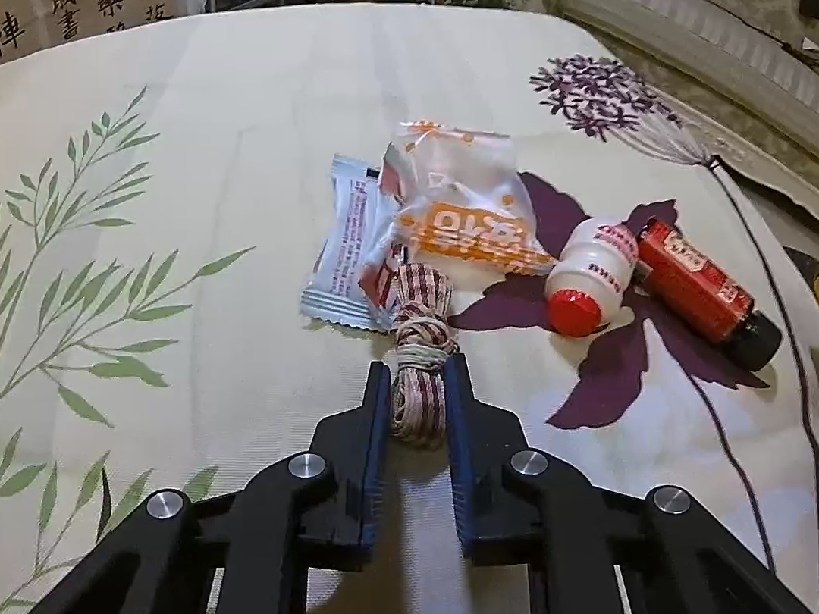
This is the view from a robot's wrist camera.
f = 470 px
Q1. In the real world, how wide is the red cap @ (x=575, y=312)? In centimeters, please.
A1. 1.7 centimeters

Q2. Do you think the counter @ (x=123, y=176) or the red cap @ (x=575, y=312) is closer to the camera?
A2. The red cap

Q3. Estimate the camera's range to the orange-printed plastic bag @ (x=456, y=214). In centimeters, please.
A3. 15.4 centimeters

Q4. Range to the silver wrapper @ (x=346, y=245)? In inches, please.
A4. 6.0 inches

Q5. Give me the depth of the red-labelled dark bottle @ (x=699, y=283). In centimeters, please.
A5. 14.4 centimeters

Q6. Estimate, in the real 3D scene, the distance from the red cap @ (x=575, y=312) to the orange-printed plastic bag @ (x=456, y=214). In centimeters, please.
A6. 5.0 centimeters

